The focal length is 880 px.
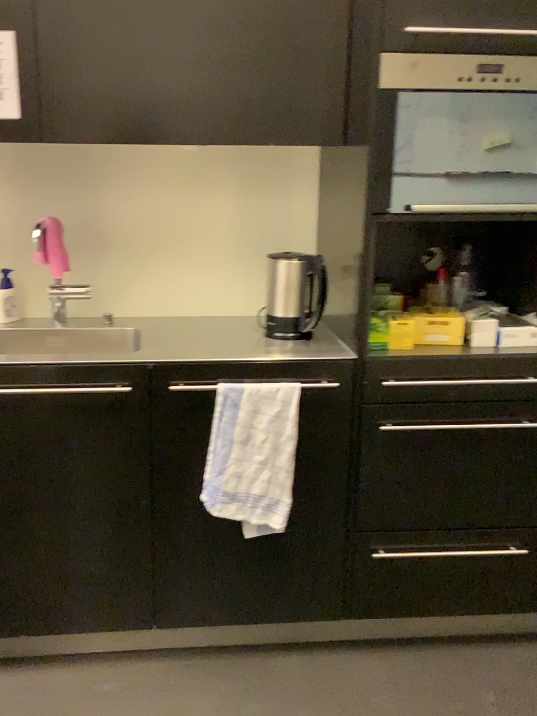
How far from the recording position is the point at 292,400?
2370 millimetres

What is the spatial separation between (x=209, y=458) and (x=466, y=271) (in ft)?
3.52

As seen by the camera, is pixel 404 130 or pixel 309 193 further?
pixel 309 193

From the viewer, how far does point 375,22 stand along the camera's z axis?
7.10 feet

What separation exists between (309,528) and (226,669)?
0.47 m

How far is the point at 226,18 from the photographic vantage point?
7.71ft

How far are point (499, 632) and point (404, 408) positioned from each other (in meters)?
0.80

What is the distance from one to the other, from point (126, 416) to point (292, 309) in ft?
1.86

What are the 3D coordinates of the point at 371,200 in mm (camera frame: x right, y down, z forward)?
(262, -400, 2279)

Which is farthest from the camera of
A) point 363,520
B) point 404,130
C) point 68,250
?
point 68,250

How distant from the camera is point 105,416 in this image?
230cm

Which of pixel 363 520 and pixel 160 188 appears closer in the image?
pixel 363 520

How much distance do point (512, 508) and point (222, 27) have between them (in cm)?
156

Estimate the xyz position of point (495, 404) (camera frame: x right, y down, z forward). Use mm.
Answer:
(630, 130, 2462)

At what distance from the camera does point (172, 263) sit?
285 cm

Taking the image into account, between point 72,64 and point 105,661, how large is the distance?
1649mm

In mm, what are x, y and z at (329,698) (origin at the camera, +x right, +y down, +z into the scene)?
(166, 922, 2354)

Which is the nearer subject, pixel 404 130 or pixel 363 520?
pixel 404 130

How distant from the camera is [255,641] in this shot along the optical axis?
8.34 ft

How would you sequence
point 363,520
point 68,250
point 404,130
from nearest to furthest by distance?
point 404,130 → point 363,520 → point 68,250

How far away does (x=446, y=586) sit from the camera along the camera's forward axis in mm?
2594

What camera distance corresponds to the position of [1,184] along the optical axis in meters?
2.71

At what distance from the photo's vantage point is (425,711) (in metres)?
2.31
